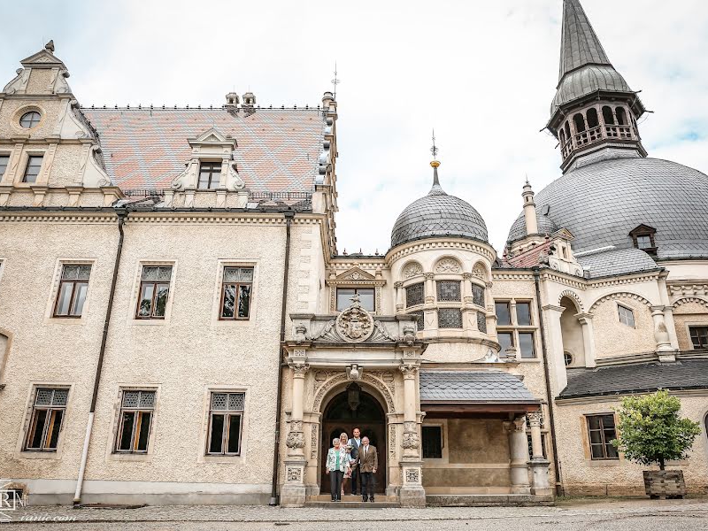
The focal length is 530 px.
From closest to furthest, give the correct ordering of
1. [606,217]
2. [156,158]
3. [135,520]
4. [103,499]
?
[135,520], [103,499], [156,158], [606,217]

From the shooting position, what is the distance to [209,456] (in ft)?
48.2

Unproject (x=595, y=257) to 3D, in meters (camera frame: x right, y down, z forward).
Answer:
(12.67, -0.39, 27.57)

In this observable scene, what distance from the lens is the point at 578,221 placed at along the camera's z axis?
103ft

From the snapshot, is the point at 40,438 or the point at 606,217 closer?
the point at 40,438

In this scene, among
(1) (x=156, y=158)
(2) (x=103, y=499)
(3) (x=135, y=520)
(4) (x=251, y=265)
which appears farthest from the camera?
(1) (x=156, y=158)

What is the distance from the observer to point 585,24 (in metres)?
48.6

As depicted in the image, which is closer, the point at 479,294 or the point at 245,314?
the point at 245,314

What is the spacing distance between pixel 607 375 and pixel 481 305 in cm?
705

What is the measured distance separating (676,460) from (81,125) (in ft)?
80.9

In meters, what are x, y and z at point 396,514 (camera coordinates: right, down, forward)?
(0.92, 5.35, 11.33)

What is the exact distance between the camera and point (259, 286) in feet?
54.0

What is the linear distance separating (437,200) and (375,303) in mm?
5177

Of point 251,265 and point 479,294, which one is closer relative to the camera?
point 251,265

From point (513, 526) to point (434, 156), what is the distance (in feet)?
59.4

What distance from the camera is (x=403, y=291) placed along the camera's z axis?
2078 centimetres

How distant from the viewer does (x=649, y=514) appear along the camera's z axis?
437 inches

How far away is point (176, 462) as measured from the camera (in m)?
14.6

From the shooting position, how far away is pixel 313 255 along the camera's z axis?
16.8 metres

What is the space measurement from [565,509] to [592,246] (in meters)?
20.0

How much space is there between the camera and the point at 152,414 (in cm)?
1515

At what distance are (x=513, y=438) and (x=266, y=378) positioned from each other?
804cm

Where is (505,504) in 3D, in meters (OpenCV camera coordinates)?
(4.07, 6.42, 14.11)
